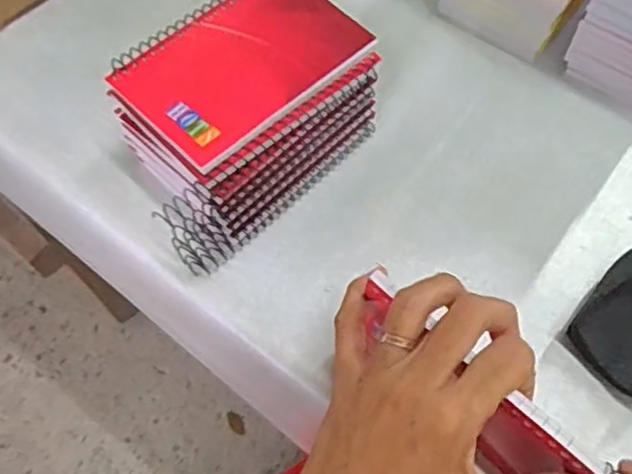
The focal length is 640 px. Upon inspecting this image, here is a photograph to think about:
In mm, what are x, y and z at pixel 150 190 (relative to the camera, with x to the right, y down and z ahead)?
(-102, -29, 405)

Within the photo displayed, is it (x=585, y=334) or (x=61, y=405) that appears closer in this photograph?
(x=585, y=334)

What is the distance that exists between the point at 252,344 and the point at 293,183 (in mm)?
101

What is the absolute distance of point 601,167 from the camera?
42.1cm

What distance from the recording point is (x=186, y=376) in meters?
1.104

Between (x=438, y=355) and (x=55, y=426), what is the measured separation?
97.8 cm

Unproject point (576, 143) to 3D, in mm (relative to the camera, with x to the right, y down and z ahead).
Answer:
(179, -64, 433)

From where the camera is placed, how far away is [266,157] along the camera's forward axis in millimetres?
357

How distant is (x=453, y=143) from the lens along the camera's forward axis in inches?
17.04

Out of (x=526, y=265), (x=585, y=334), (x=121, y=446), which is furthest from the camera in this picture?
(x=121, y=446)

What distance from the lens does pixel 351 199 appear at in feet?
1.335

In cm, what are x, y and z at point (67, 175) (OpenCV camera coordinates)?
(-15.3, -3.7, 40.9)

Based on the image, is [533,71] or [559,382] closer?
[559,382]

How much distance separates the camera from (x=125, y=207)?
40.6cm

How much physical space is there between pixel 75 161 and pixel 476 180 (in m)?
0.256

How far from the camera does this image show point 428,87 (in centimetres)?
45.5

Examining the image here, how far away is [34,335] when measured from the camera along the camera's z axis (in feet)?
3.701

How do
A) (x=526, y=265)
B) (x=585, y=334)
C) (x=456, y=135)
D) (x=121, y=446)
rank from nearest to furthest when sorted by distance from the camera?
(x=585, y=334)
(x=526, y=265)
(x=456, y=135)
(x=121, y=446)

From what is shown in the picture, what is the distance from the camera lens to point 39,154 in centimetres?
41.3

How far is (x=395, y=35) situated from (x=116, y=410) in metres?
0.852

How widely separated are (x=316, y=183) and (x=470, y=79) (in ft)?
0.475

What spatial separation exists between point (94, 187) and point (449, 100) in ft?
0.803

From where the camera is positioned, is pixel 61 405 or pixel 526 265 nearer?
pixel 526 265
